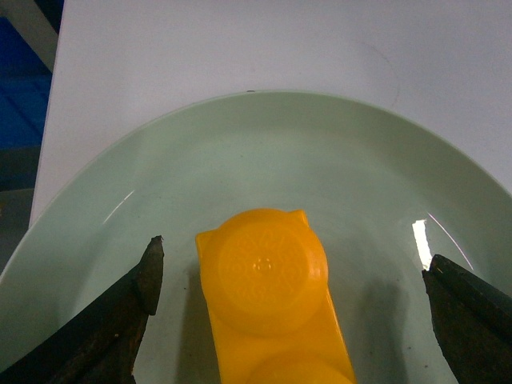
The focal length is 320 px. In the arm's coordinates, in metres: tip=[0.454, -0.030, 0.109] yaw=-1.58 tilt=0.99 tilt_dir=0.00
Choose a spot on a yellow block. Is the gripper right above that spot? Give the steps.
Yellow block: pixel (276, 330)
Going straight down, the gripper lands at: (290, 272)
Gap right in the picture ≈ -0.005 m
Gap up in the picture ≈ -0.018 m
Picture right, in the arm's axes = (cos(yaw), sin(yaw)) = (cos(-1.58), sin(-1.58)) = (-0.009, -1.000)
Picture up, in the arm's axes = (-sin(yaw), cos(yaw)) = (1.000, -0.009)
Move = gap right × picture right + gap up × picture up = -0.005 × (-0.009, -1.000) + (-0.018) × (1.000, -0.009) = (-0.018, 0.005) m
New position = tip + move = (0.454, -0.030) + (-0.018, 0.005) = (0.436, -0.025) m
Length of the move = √((-0.018)² + 0.005²) = 0.019 m
Lined up (within 0.02 m)? 0.019 < 0.02, so yes
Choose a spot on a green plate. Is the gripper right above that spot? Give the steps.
Green plate: pixel (369, 175)
Going straight down, the gripper lands at: (290, 272)
Gap right in the picture ≈ 0.035 m
Gap up in the picture ≈ 0.040 m
Picture right, in the arm's axes = (cos(yaw), sin(yaw)) = (cos(-1.58), sin(-1.58)) = (-0.009, -1.000)
Picture up, in the arm's axes = (-sin(yaw), cos(yaw)) = (1.000, -0.009)
Move = gap right × picture right + gap up × picture up = 0.035 × (-0.009, -1.000) + 0.040 × (1.000, -0.009) = (0.040, -0.035) m
New position = tip + move = (0.454, -0.030) + (0.040, -0.035) = (0.494, -0.065) m
Length of the move = √(0.040² + (-0.035)²) = 0.053 m
Lined up (within 0.02 m)? 0.053 ≥ 0.02, so no
